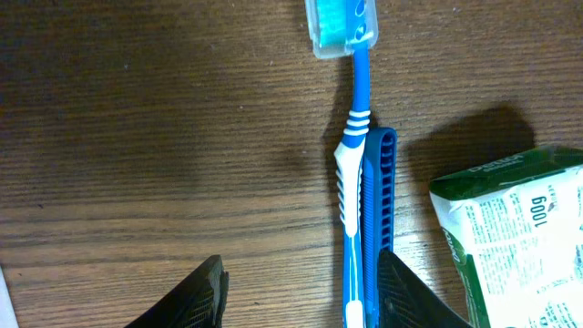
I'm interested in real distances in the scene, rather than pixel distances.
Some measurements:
Distance (the spot at (285, 65), the spot at (55, 176)): 10.7 cm
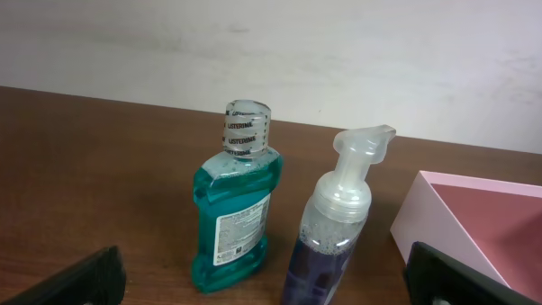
Distance (the spot at (411, 61), the spot at (202, 301)): 55.7 cm
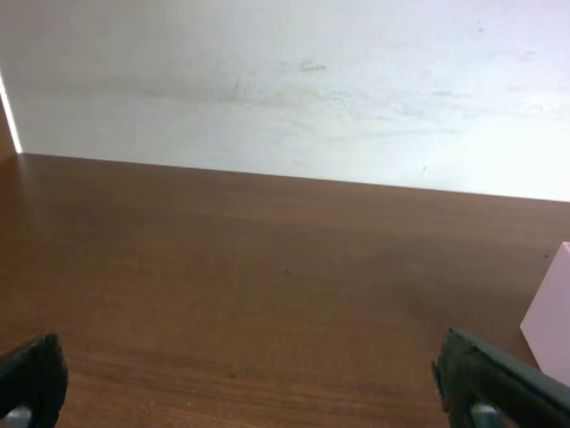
Distance (the spot at (86, 216), the spot at (56, 45)): 30.7 cm
